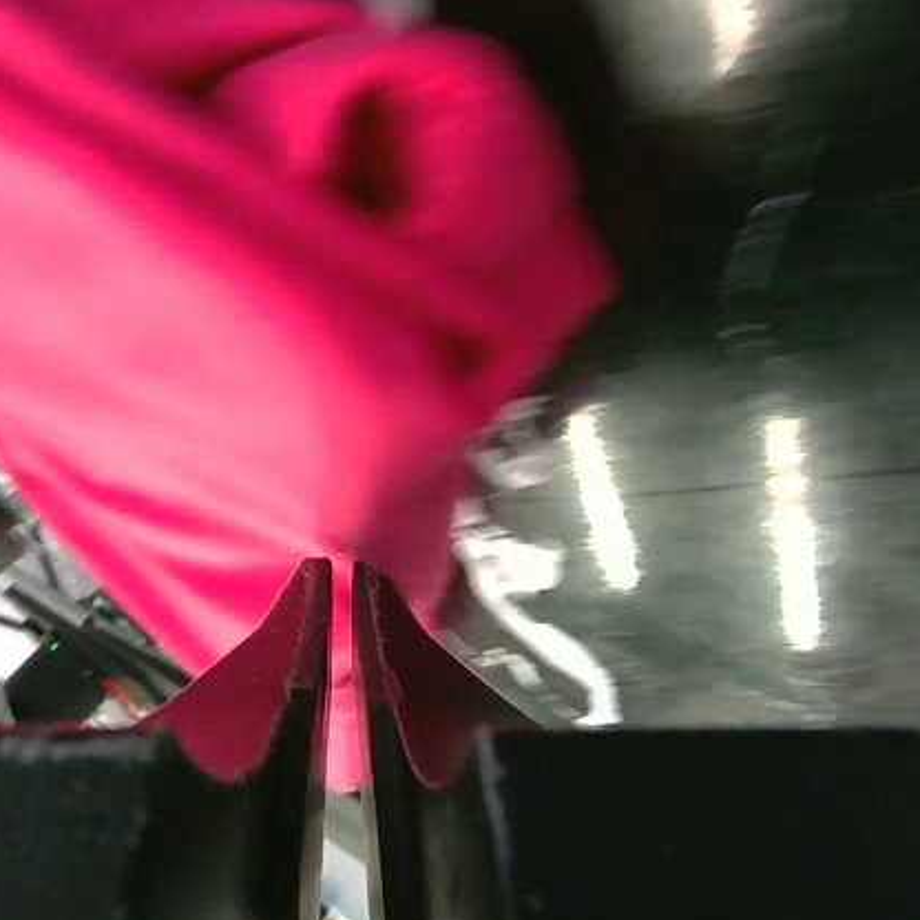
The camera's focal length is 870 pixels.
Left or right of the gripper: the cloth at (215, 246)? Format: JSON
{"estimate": "left"}
